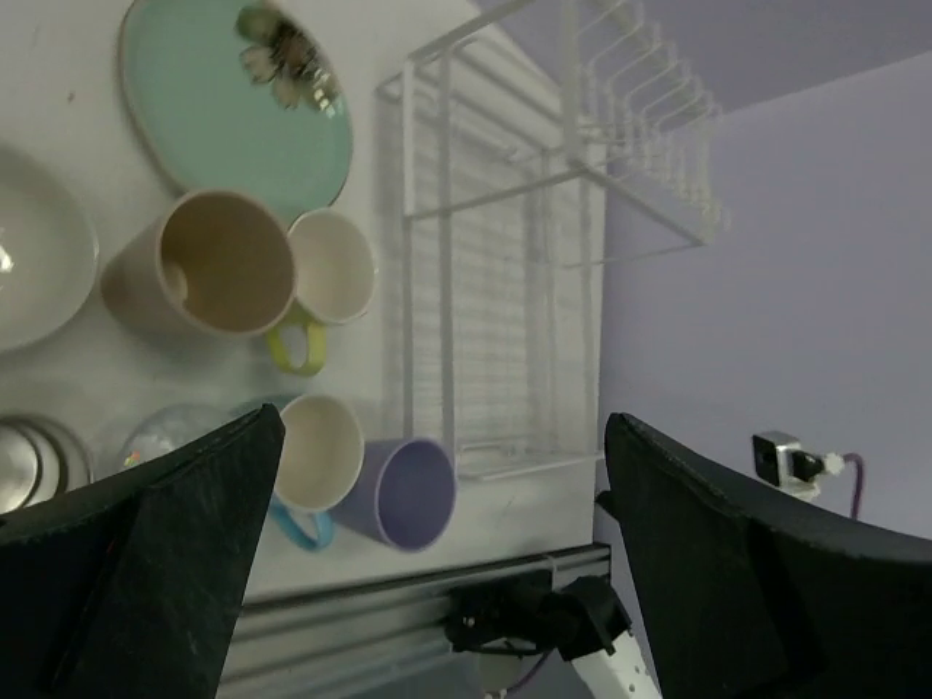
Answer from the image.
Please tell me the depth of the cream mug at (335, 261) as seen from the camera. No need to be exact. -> roughly 44 cm
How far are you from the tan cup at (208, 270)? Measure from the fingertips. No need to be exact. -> roughly 33 cm
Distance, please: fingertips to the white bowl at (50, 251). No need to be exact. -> roughly 35 cm
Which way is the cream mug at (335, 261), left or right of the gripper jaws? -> left
